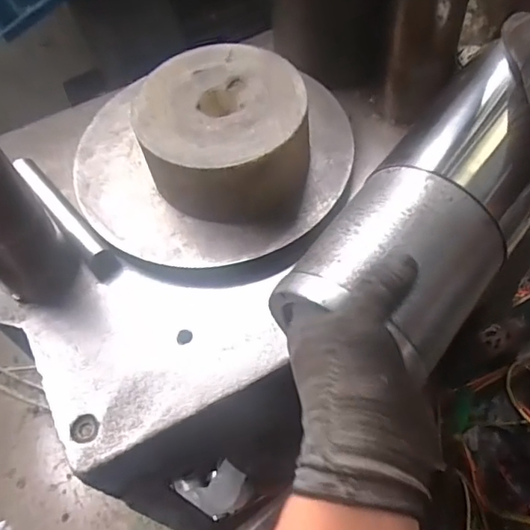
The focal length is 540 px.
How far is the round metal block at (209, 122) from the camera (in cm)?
48.2
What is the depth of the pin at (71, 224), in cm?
50.2
